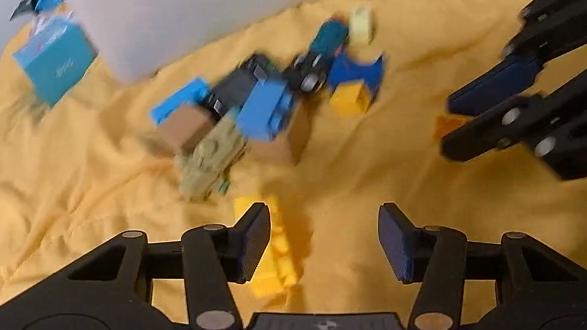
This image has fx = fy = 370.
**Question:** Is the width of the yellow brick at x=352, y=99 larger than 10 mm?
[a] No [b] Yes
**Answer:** b

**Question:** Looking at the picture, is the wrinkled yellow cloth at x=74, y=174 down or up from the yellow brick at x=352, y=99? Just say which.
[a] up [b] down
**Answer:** b

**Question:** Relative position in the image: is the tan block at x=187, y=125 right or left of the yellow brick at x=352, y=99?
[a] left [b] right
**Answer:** a

